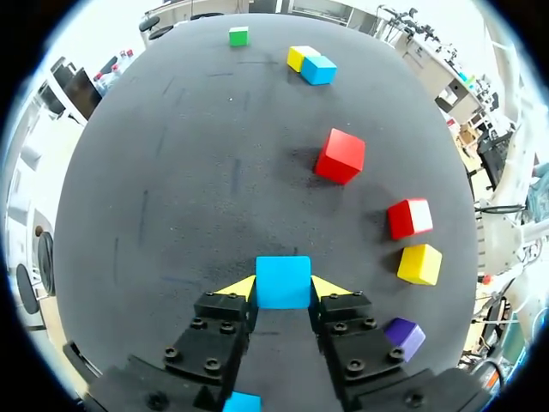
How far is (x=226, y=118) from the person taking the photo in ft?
0.51

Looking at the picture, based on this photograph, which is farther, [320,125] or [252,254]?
[320,125]

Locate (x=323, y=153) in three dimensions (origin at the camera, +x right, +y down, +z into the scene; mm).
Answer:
(31, -43, 131)

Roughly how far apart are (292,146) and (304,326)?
153mm

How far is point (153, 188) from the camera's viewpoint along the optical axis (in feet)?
0.43

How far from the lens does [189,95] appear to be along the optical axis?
161mm

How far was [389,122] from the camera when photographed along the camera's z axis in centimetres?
18.7

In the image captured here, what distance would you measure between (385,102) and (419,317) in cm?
28.4

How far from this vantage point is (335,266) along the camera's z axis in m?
0.13

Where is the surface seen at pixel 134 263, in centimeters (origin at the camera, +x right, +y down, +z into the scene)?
(-12.8, 4.7, 11.1)

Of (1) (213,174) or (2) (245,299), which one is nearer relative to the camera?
(2) (245,299)

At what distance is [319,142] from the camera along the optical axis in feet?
0.53

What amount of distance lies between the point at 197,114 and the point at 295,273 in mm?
176

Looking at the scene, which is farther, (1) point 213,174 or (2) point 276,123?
(2) point 276,123

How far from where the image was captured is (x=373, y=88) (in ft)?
0.67

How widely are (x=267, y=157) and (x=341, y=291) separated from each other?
4.65 inches

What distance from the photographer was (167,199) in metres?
0.13
